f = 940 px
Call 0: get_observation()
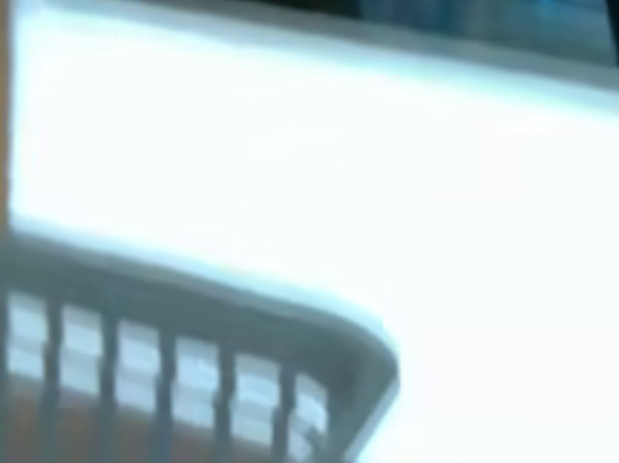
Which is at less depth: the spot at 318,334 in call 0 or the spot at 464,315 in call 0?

The spot at 318,334 in call 0.

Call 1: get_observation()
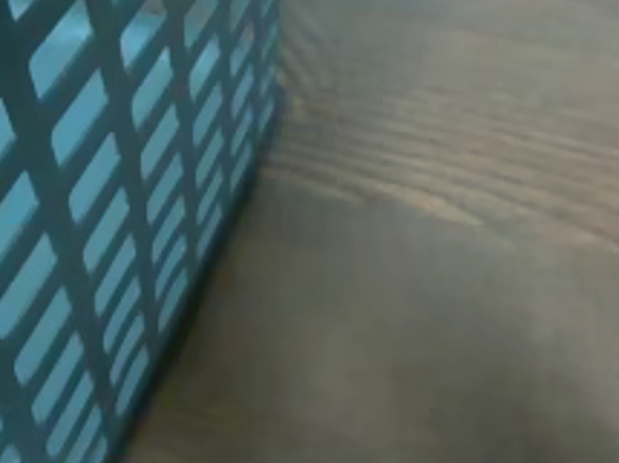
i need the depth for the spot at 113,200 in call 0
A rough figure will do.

Around 844 millimetres.

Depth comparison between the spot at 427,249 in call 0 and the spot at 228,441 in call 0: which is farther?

The spot at 427,249 in call 0.

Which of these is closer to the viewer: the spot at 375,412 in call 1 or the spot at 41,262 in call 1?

The spot at 41,262 in call 1.

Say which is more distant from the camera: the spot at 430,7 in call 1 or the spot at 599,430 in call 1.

The spot at 430,7 in call 1.

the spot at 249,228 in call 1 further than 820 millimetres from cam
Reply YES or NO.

NO.

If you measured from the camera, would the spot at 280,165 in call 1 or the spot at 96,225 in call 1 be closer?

The spot at 96,225 in call 1.

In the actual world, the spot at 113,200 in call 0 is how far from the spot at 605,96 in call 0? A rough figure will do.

Around 430 millimetres.

